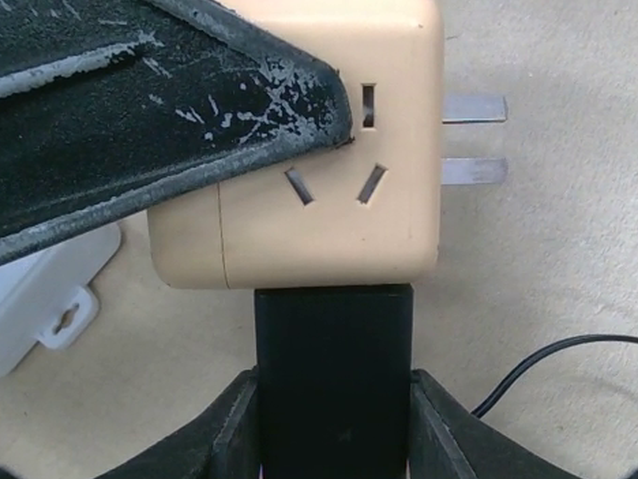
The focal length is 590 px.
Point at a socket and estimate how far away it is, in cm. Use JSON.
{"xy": [329, 189], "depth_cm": 10.8}
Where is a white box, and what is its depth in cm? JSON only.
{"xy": [8, 318], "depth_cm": 21.3}
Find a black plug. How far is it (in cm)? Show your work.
Pixel: (331, 380)
Edge pixels: (260, 390), (410, 385)
Span in the image = sqrt((410 - 260)^2 + (390 - 385)^2) = 150 px
Real span ≈ 3.2 cm
Distance = focal length * real span / span in the image = 590 * 3.2 / 150 = 12.6 cm
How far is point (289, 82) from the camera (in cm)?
9.6
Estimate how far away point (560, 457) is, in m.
0.172
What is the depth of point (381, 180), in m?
0.108
